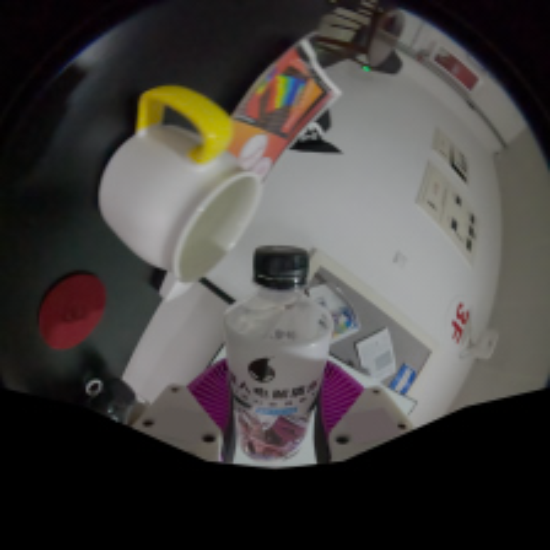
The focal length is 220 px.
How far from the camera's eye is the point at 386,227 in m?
1.119

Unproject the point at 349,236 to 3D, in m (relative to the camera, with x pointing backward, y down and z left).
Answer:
(-1.103, -0.202, -0.403)

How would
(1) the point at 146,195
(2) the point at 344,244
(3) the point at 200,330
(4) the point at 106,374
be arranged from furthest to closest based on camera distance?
1. (2) the point at 344,244
2. (3) the point at 200,330
3. (4) the point at 106,374
4. (1) the point at 146,195

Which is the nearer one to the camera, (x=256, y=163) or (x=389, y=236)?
(x=256, y=163)

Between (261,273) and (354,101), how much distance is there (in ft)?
6.203

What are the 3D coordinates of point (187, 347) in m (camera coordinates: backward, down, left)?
(-1.002, 0.378, 0.453)

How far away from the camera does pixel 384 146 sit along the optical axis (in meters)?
1.173

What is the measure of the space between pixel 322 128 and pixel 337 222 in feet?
2.224

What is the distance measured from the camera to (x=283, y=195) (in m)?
1.103

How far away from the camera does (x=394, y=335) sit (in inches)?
41.20

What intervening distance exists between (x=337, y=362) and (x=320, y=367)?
60.1 cm

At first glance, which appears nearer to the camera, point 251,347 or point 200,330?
point 251,347

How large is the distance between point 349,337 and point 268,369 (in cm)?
105.8

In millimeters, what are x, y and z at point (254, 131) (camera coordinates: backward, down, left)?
(-221, -176, 26)

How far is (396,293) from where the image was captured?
3.581 ft

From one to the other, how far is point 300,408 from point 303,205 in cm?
110.3

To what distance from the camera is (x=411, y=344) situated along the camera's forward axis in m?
1.048

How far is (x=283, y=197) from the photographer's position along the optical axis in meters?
1.102

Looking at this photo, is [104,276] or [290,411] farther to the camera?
[104,276]

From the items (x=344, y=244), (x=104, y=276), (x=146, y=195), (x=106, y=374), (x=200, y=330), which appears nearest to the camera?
(x=146, y=195)

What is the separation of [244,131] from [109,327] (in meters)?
0.283

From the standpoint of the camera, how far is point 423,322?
1.088 m

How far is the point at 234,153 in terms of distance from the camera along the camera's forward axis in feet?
0.734
